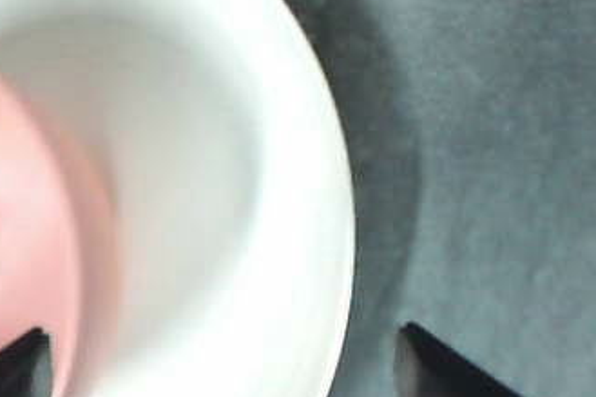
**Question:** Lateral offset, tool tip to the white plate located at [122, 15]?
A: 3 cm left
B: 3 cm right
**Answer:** A

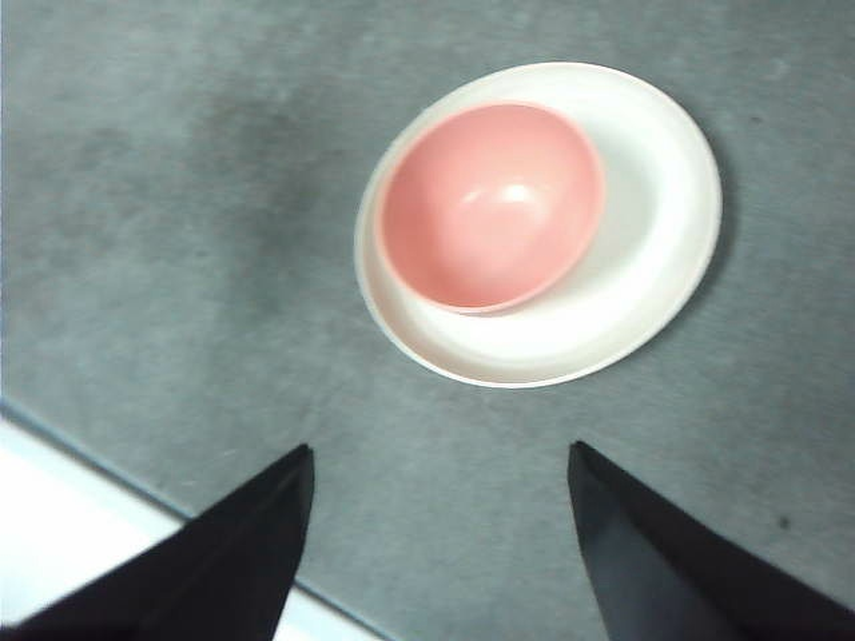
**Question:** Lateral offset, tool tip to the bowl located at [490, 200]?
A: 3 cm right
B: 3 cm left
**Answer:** A

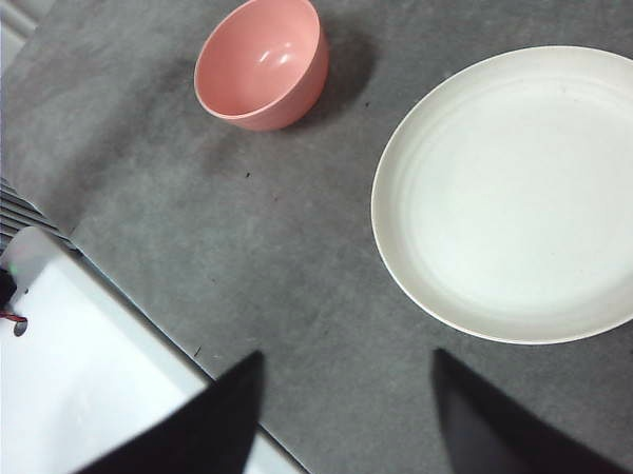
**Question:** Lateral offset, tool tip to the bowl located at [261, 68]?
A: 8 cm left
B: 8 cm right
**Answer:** A

